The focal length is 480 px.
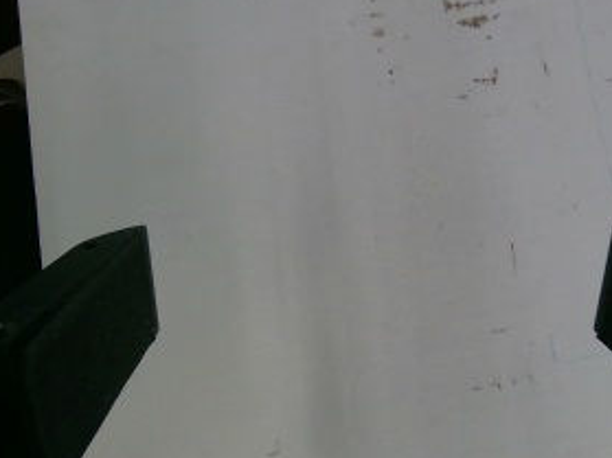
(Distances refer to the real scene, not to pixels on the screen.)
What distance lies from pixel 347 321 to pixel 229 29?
165 millimetres

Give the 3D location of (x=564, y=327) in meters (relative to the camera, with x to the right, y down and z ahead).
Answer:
(0.137, 0.052, 0.246)

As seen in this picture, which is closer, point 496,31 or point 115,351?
point 115,351

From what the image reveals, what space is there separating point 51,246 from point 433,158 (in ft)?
0.652

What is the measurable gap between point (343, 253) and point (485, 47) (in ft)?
0.454

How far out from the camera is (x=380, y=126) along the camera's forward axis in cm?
25.0

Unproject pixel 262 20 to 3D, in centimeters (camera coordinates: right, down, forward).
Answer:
(-2.3, -11.1, 25.2)

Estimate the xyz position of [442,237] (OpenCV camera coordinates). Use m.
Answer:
(0.072, 0.005, 0.247)

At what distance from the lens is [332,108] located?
0.820 feet

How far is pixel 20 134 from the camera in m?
0.401

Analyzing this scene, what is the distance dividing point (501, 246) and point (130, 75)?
21.3 cm

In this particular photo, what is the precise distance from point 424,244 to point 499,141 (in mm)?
70

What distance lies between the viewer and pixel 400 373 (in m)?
0.242

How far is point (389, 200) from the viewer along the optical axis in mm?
248

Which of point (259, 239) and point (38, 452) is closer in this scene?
point (38, 452)

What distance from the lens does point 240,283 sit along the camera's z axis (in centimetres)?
24.3

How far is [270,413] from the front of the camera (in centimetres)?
23.9

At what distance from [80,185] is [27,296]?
0.191m

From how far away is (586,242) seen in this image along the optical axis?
0.249 m

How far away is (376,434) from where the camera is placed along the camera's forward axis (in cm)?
24.0
